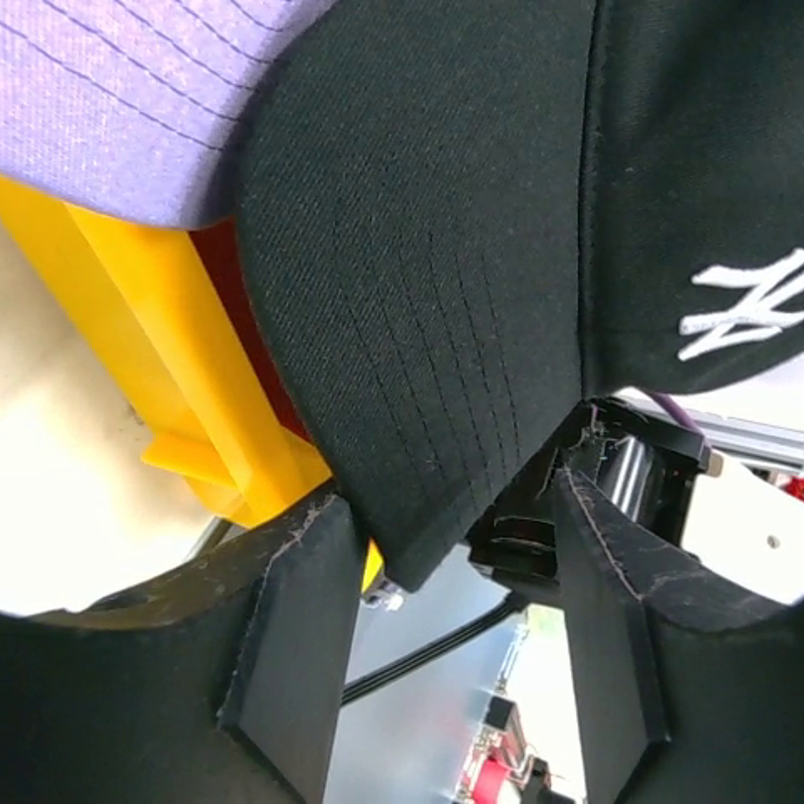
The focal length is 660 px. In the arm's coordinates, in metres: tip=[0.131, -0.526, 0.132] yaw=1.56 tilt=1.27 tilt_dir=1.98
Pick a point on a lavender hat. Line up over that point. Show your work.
Lavender hat: pixel (101, 101)
Where the gripper would land: (179, 426)
Offset right in the picture ~ -0.044 m
Offset up in the picture ~ 0.081 m
Picture right, in the arm's axes = (cos(yaw), sin(yaw)) = (cos(1.56), sin(1.56)) = (0.011, 1.000)
Picture up, in the arm's axes = (-sin(yaw), cos(yaw)) = (-1.000, 0.011)
Move = offset right * picture right + offset up * picture up = -0.044 * (0.011, 1.000) + 0.081 * (-1.000, 0.011) = (-0.081, -0.043) m
New position = tip + move = (0.131, -0.526) + (-0.081, -0.043) = (0.050, -0.569) m
Length of the move = sqrt((-0.081)**2 + (-0.043)**2) = 0.092 m
Lined up before moving (within 0.02 m)? 0.092 >= 0.02, so no
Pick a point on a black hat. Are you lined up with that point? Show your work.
Black hat: pixel (518, 210)
Where the gripper would land: (179, 426)
Offset right in the picture ~ 0.012 m
Offset up in the picture ~ 0.059 m
Picture right, in the arm's axes = (cos(yaw), sin(yaw)) = (cos(1.56), sin(1.56)) = (0.011, 1.000)
Picture up, in the arm's axes = (-sin(yaw), cos(yaw)) = (-1.000, 0.011)
Move = offset right * picture right + offset up * picture up = 0.012 * (0.011, 1.000) + 0.059 * (-1.000, 0.011) = (-0.059, 0.013) m
New position = tip + move = (0.131, -0.526) + (-0.059, 0.013) = (0.072, -0.513) m
Length of the move = sqrt((-0.059)**2 + 0.013**2) = 0.060 m
Lined up (within 0.02 m)? 0.060 >= 0.02, so no
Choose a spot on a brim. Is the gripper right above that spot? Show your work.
Brim: pixel (414, 138)
Where the gripper would land: (179, 426)
Offset right in the picture ~ -0.007 m, ignoring height (the point only appears right of the landing spot because of the viewpoint)
Offset up in the picture ~ 0.074 m
Picture right, in the arm's axes = (cos(yaw), sin(yaw)) = (cos(1.56), sin(1.56)) = (0.011, 1.000)
Picture up, in the arm's axes = (-sin(yaw), cos(yaw)) = (-1.000, 0.011)
Move = offset right * picture right + offset up * picture up = -0.007 * (0.011, 1.000) + 0.074 * (-1.000, 0.011) = (-0.074, -0.006) m
New position = tip + move = (0.131, -0.526) + (-0.074, -0.006) = (0.057, -0.532) m
Length of the move = sqrt((-0.074)**2 + (-0.006)**2) = 0.074 m
Lined up (within 0.02 m)? 0.074 >= 0.02, so no
